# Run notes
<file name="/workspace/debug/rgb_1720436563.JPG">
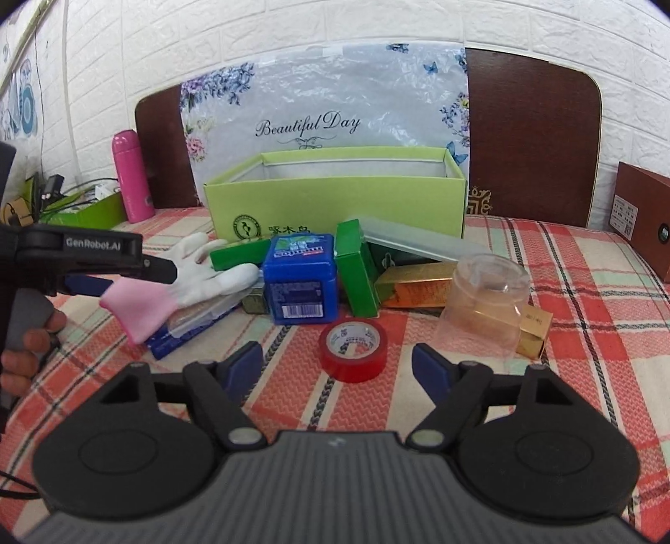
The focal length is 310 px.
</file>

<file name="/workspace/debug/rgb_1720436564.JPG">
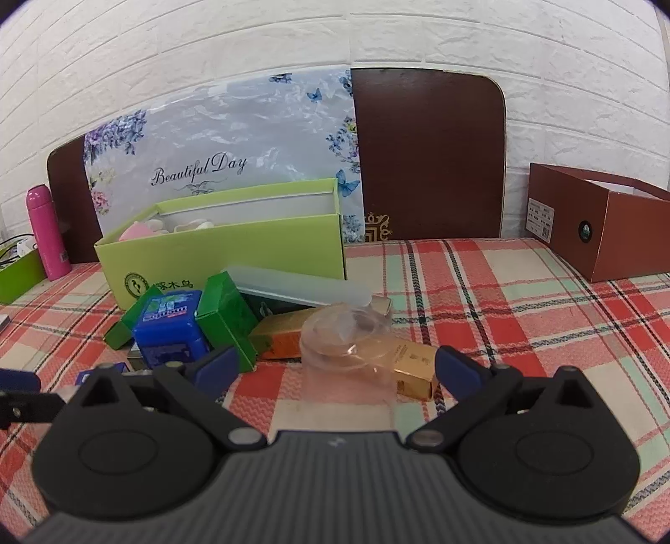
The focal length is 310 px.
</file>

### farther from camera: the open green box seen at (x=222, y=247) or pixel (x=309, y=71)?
Pixel (x=309, y=71)

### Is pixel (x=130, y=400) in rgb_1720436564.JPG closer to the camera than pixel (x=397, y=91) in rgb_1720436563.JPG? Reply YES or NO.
YES

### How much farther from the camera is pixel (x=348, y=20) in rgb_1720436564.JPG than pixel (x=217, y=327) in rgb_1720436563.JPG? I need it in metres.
0.076 m

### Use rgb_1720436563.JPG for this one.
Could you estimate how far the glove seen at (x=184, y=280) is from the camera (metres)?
0.256 m

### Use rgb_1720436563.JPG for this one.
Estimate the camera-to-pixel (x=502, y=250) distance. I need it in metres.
0.317 m

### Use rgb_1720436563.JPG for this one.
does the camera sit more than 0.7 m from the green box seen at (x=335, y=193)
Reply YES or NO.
NO

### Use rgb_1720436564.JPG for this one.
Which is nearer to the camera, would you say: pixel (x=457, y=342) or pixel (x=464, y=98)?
Pixel (x=457, y=342)

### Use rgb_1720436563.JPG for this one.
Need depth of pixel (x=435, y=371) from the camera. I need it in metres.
0.107 m

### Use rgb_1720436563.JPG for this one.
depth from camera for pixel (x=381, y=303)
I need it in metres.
0.258 m

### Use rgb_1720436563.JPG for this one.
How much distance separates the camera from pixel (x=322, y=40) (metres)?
0.375 m

